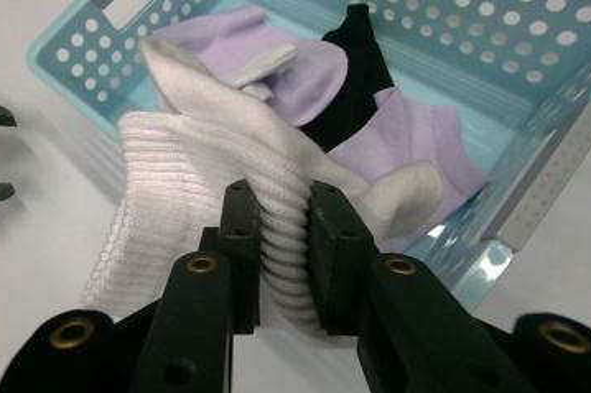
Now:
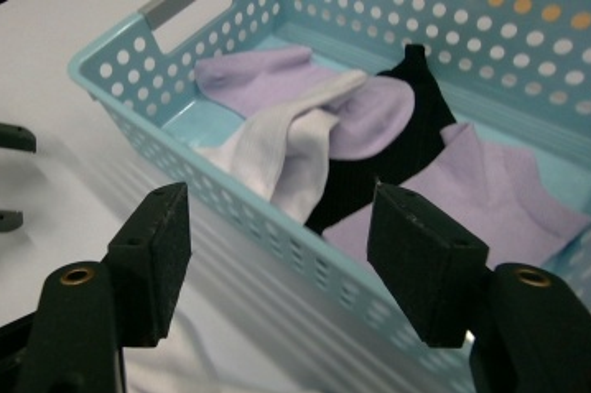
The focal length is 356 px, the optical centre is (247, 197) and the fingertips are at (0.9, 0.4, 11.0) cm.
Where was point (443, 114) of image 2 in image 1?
[378, 78]
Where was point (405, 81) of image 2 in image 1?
[341, 47]
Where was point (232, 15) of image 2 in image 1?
out of view
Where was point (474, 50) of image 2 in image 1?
[413, 9]
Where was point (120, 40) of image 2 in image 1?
[72, 24]
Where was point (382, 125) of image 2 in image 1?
[315, 95]
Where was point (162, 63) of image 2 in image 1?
[117, 38]
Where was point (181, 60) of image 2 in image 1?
[137, 32]
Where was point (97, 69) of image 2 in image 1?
[54, 55]
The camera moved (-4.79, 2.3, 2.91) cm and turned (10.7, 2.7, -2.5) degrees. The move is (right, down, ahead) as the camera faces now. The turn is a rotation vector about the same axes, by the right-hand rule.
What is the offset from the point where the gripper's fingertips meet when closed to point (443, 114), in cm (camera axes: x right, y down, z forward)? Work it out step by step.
In image 1: (378, 78)
Lens distortion: small
Corrected for the turn = (378, 78) rotated by (-10.7, -2.7, 2.5) degrees = (358, 155)
Shift in x = 358 − 443 = -85 px
Pixels from centre = 358 − 247 = 111 px
Depth = (focal length × move right − pixels from centre × move ahead) ÷ shift = (356 × (-4.79) − 111 × 2.91) ÷ (-85) = (-1705.24 − 323.01) ÷ (-85) = -2028.25 ÷ (-85) = 23.9 cm
Right of the camera ≈ 13.3 cm
Down from the camera ≈ -5.7 cm
From the fingertips = (right, down, depth) − fingertips = (13.3, -5.7, 23.9) − (0.9, 0.4, 11.0) = (12.4, -6.1, 12.9) cm
Is that point where the fingertips would close? no
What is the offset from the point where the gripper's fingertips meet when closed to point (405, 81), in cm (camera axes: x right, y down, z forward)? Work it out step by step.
In image 1: (341, 47)
Lens distortion: small
Corrected for the turn = (341, 47) rotated by (-10.7, -2.7, 2.5) degrees = (323, 125)
Shift in x = 323 − 405 = -82 px
Pixels from centre = 323 − 247 = 76 px
Depth = (focal length × move right − pixels from centre × move ahead) ÷ shift = (356 × (-4.79) − 76 × 2.91) ÷ (-82) = (-1705.24 − 221.16) ÷ (-82) = -1926.4 ÷ (-82) = 23.5 cm
Right of the camera ≈ 10.5 cm
Down from the camera ≈ -7.8 cm
From the fingertips = (right, down, depth) − fingertips = (10.5, -7.8, 23.5) − (0.9, 0.4, 11.0) = (9.6, -8.2, 12.5) cm
Is that point where the fingertips would close? no
